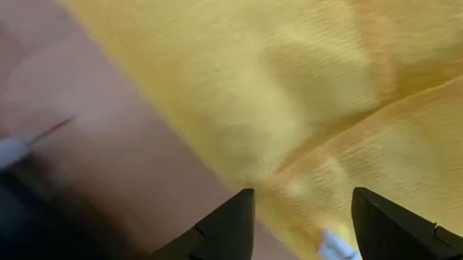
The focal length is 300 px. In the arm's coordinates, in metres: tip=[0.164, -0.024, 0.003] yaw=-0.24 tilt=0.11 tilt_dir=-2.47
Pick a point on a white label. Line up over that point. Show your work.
White label: at (338, 251)
Spot straight below the gripper: (300, 182)
Error right in the image ≈ 0.019 m
Error up in the image ≈ -0.034 m
Image right, in the arm's axes = (cos(yaw), sin(yaw)) = (cos(-0.24), sin(-0.24)) = (0.971, -0.238)
Image up, in the arm's axes = (-sin(yaw), cos(yaw)) = (0.238, 0.971)
Move = error right × image right + error up × image up = 0.019 × (0.971, -0.238) + (-0.034) × (0.238, 0.971) = (0.010, -0.038) m
New position = tip + move = (0.164, -0.024) + (0.010, -0.038) = (0.174, -0.062) m
Distance to move = √(0.010² + (-0.038)²) = 0.039 m
Lined up before the move (within 0.02 m)? 0.039 ≥ 0.02, so no
